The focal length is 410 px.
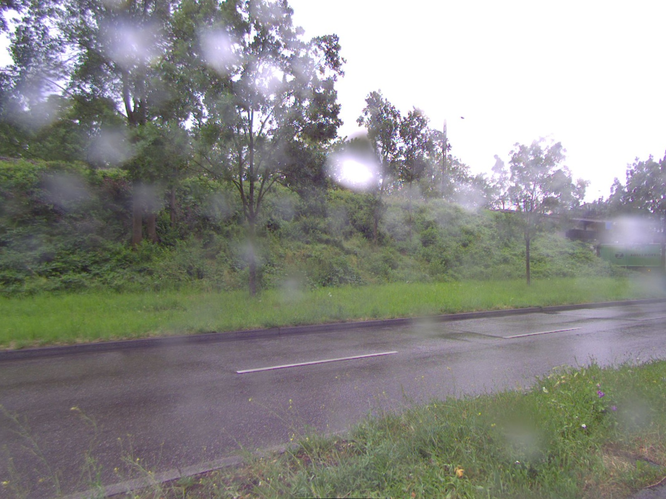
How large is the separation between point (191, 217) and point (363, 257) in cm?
898

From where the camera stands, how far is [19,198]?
56.2ft

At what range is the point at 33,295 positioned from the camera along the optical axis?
11.9 metres

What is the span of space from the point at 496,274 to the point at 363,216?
8.26 meters

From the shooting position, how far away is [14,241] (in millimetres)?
15301

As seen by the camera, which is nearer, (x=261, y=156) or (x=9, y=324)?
(x=9, y=324)

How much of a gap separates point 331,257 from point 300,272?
5.12 feet

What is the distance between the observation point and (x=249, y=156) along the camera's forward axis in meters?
13.5

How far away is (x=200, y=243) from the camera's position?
18408mm

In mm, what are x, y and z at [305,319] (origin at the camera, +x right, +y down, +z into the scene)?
(-670, 1668, 10197)

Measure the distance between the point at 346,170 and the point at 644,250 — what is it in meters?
35.9

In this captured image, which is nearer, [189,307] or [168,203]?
[189,307]

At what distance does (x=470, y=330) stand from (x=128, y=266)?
500 inches

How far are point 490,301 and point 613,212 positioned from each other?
22.0 meters

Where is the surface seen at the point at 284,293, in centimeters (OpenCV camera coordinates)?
(-170, 149, 1442)

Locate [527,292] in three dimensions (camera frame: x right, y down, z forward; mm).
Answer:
(7820, 1675, 16339)

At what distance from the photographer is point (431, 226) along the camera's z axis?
28087mm

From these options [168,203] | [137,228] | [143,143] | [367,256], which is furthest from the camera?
[367,256]

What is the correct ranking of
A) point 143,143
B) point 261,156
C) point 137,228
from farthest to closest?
point 137,228 > point 261,156 > point 143,143

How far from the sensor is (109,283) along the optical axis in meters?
13.9

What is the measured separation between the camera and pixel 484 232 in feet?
97.9

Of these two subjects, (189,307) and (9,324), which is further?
(189,307)

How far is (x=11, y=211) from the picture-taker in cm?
1625
